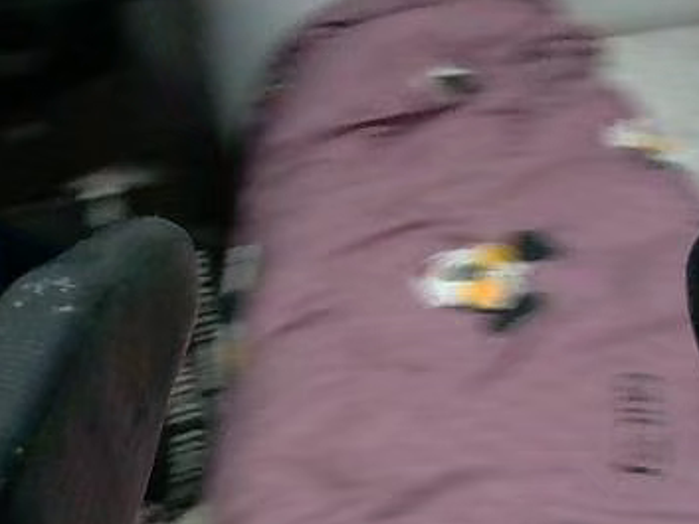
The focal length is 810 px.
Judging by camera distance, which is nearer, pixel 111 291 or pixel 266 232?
pixel 111 291

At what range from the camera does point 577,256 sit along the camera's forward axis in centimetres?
72.0

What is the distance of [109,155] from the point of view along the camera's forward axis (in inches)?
40.70

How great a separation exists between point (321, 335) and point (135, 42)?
1.583ft

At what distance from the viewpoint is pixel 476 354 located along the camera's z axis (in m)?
0.64

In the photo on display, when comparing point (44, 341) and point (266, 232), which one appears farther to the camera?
point (266, 232)

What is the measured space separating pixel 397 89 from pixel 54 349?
3.329ft

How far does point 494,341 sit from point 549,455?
138 mm

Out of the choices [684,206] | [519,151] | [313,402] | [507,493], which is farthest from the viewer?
[519,151]

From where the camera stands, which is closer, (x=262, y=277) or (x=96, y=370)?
(x=96, y=370)

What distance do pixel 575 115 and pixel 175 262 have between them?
0.93 m

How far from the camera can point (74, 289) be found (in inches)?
3.00

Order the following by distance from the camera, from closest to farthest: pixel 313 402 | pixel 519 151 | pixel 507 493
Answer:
pixel 507 493 → pixel 313 402 → pixel 519 151

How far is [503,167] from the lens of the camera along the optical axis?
88.2cm

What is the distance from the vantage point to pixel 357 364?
25.77 inches

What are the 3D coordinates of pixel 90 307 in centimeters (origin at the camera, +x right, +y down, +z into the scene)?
(-2.3, 0.4, 7.4)

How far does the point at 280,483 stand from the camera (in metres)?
0.56

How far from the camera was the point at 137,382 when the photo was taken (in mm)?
85

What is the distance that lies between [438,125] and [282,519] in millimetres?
583

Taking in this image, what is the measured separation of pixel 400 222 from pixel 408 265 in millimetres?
76

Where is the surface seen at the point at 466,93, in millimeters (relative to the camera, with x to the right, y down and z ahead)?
(153, -220, 1036)

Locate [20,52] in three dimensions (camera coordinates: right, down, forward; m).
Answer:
(-0.377, -0.242, 0.933)

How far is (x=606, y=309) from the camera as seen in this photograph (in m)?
0.65
